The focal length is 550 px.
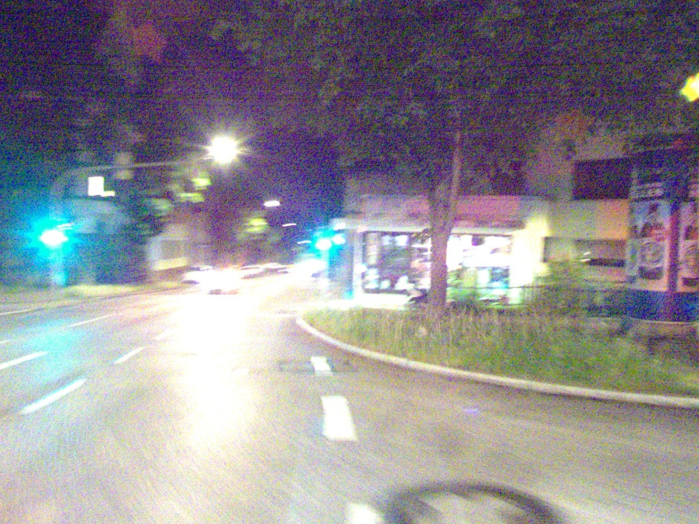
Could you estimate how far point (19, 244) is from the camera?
29.8 m

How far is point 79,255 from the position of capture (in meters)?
30.0

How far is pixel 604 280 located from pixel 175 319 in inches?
529

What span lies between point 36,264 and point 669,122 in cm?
3051

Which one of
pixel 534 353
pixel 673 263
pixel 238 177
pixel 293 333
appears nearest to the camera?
pixel 534 353

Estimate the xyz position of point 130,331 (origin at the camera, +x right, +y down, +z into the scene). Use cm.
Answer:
(-529, 163, 1314)

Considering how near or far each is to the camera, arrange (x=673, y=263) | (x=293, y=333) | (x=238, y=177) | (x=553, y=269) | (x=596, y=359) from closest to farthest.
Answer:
(x=596, y=359)
(x=673, y=263)
(x=293, y=333)
(x=553, y=269)
(x=238, y=177)

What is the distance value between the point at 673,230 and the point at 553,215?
304 inches

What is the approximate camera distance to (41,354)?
30.5 feet

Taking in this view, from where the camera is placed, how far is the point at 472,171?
36.2 ft

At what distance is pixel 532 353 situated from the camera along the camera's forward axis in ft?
26.0

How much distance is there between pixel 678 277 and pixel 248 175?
55.8m

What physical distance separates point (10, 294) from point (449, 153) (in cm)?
2141

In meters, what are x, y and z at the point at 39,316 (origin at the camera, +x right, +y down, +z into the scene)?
(-9.69, 1.65, 16.90)

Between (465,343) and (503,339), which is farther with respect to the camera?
(503,339)

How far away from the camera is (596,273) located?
18.3 m

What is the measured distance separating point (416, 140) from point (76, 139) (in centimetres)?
2476

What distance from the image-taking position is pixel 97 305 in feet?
70.6

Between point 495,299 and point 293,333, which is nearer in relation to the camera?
point 293,333

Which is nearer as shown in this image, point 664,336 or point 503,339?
point 503,339

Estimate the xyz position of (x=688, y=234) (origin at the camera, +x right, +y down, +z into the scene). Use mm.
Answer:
(6983, -554, 11643)

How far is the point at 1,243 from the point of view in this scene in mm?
29728

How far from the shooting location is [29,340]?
11.1m
